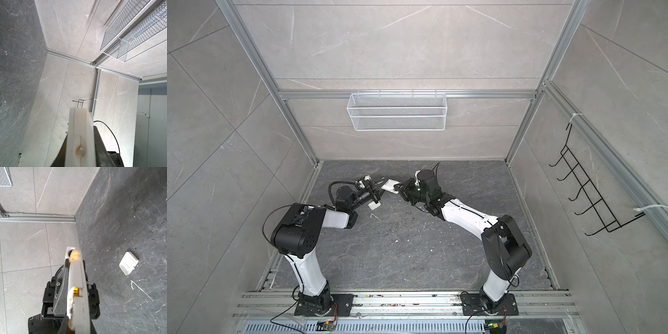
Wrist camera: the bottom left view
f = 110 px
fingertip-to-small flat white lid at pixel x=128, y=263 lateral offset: Right: 0.140 metres.
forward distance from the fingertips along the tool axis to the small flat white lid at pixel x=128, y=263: 0.194 metres.
